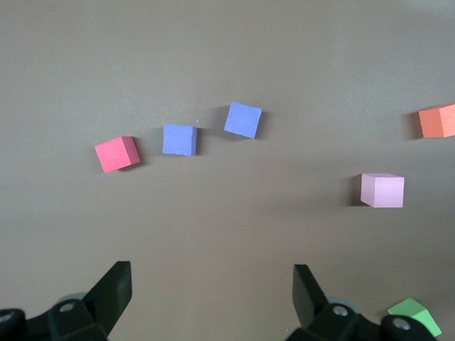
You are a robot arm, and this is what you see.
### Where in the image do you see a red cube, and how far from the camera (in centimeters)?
(117, 154), 55.7 centimetres

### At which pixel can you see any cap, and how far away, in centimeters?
Not in frame

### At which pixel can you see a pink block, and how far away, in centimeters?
(383, 191), 55.1 centimetres

